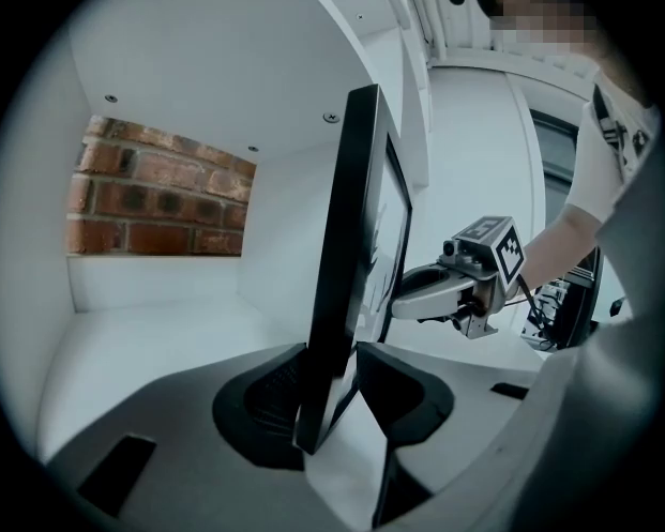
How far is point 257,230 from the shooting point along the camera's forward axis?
0.741 feet

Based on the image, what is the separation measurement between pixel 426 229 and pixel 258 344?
0.809m

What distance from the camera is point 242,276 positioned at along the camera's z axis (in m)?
0.253

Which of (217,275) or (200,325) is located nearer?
(200,325)

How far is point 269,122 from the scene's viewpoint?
125 mm

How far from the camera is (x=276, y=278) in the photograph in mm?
206

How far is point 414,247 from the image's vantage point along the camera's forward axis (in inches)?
29.25

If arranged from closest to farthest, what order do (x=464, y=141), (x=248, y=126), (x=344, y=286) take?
(x=344, y=286)
(x=248, y=126)
(x=464, y=141)

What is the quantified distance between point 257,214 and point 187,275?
0.454ft

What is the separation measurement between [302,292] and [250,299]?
0.116 meters

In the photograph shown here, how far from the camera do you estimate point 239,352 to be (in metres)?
0.141

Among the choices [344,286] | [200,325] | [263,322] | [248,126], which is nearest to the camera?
[344,286]

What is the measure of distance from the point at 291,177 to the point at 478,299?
266 mm

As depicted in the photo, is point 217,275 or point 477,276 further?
point 217,275

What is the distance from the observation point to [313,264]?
0.174 meters

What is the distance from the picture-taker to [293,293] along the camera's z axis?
0.629 ft

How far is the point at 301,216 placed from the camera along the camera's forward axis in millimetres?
179

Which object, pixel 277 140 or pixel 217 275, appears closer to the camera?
pixel 277 140

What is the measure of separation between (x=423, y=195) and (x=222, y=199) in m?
0.827

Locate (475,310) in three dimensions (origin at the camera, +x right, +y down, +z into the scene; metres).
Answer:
(0.167, 0.053, 0.150)

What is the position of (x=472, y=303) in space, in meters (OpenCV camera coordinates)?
(0.160, 0.044, 0.149)

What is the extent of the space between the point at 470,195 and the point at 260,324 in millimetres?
928

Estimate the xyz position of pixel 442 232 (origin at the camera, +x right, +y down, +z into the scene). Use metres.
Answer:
(0.519, -0.155, 0.668)
